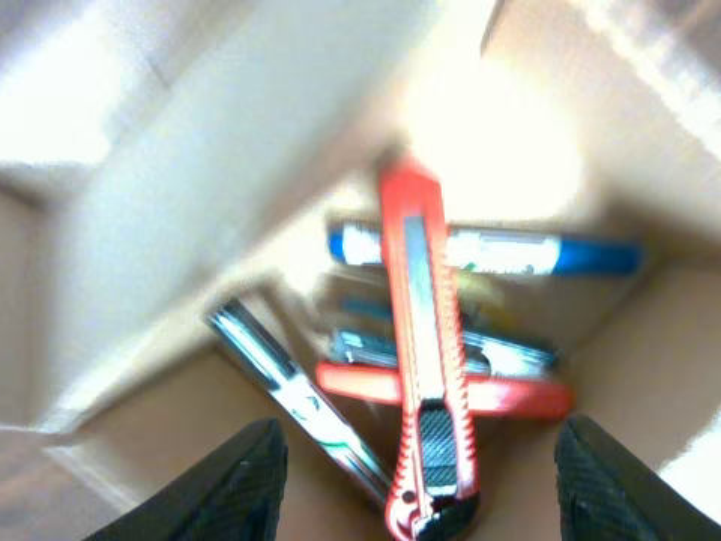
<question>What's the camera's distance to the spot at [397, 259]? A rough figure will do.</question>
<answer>approx. 185 millimetres</answer>
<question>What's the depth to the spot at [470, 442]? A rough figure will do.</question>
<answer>approx. 186 millimetres</answer>
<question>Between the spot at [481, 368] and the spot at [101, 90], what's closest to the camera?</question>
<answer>the spot at [481, 368]</answer>
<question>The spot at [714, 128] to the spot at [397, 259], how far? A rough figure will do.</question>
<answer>approx. 109 millimetres</answer>
